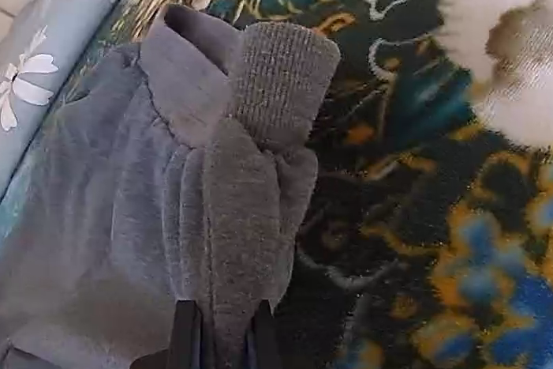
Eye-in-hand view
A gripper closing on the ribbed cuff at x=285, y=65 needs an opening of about 3 centimeters.
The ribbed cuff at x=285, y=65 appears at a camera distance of 15 centimeters.
